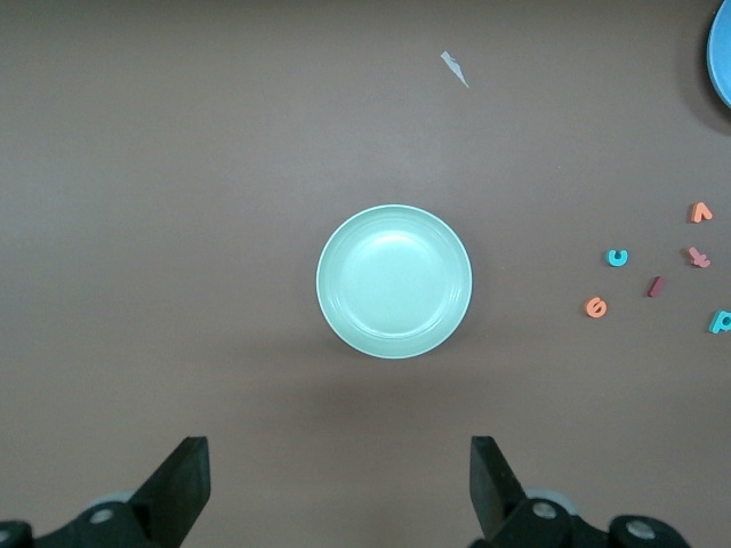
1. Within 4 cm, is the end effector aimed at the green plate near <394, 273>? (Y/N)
N
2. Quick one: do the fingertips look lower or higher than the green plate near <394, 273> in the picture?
lower
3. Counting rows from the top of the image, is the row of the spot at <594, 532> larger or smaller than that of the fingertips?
larger
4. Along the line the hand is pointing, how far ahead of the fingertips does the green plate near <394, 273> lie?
41.7 cm
